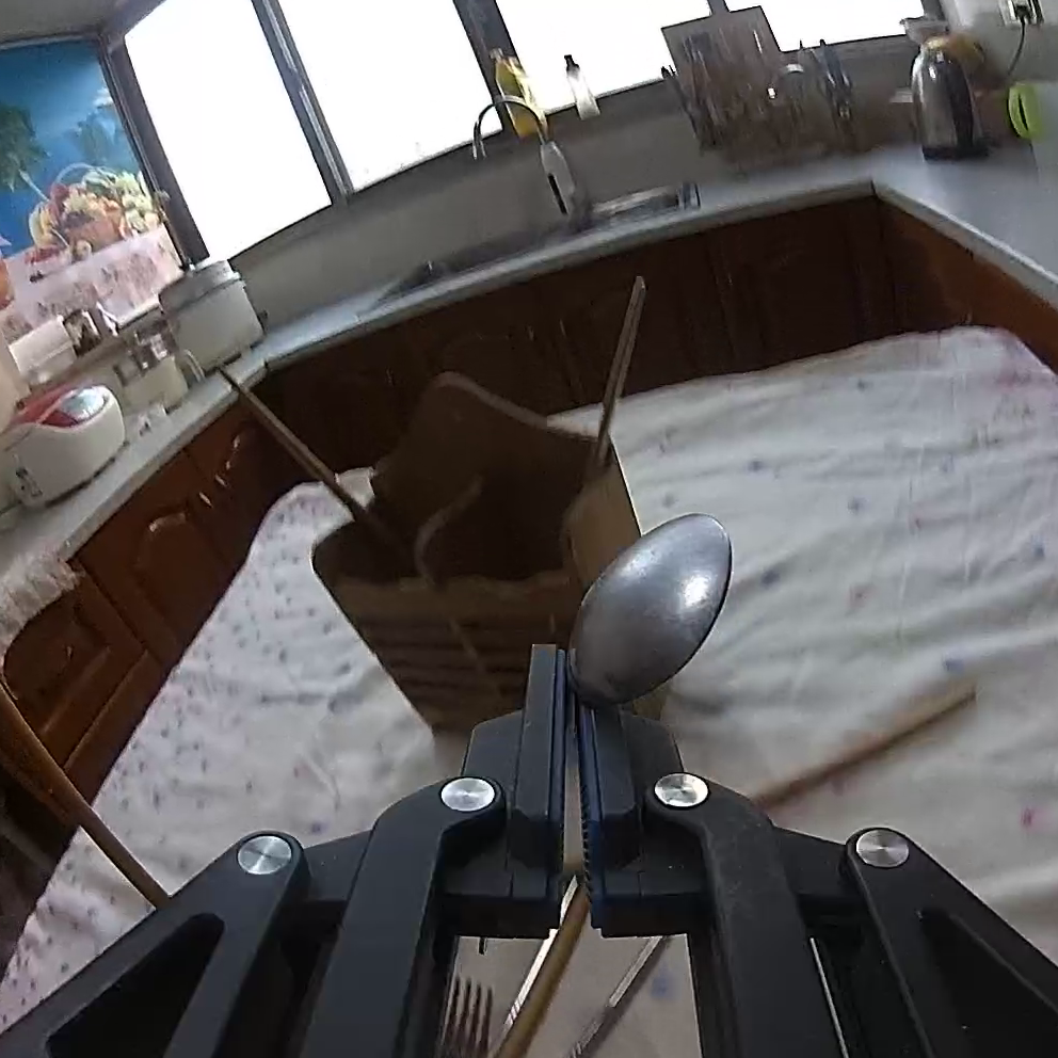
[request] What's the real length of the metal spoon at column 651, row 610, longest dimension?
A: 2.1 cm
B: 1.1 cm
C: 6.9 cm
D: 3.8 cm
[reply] D
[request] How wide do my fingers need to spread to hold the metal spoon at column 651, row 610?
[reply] 2.0 cm
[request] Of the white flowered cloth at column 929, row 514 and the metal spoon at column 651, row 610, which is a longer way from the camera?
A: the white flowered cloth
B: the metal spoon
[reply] A
